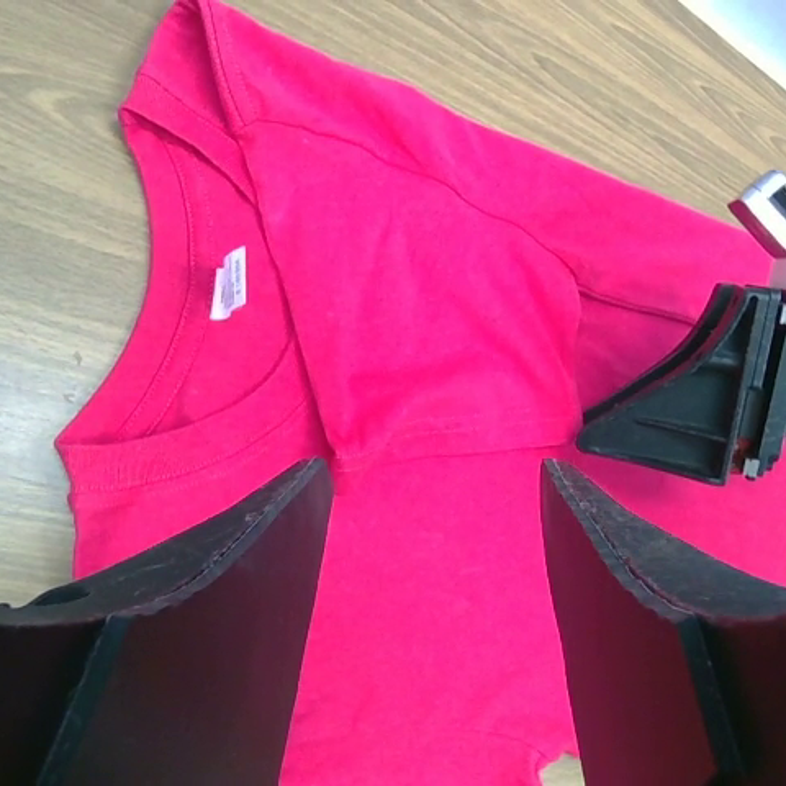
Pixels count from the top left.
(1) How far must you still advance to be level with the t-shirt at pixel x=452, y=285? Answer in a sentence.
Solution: Measured along the approach axis, the fingertips are short of the t-shirt at pixel x=452, y=285 by 7.5 inches.
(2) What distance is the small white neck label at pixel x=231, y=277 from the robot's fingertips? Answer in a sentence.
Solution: The gap between the jaw tips and the small white neck label at pixel x=231, y=277 is about 6.4 inches.
